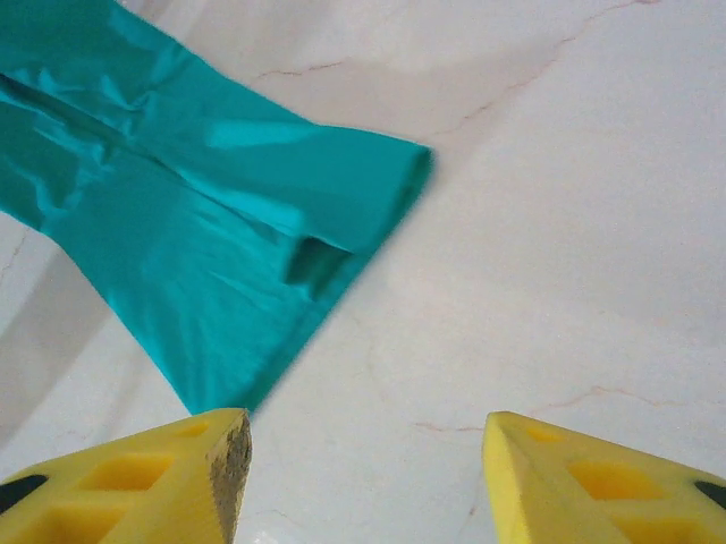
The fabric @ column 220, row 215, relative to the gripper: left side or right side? I'd say left.
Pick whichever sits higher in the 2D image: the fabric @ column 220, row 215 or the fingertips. The fabric @ column 220, row 215 is higher in the 2D image.
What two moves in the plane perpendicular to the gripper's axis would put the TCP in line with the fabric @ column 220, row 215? It's 10.3 centimeters to the left and 3.4 centimeters down.
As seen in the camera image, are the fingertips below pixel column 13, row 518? No.
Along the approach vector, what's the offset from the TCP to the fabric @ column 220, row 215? 23.0 centimeters more.
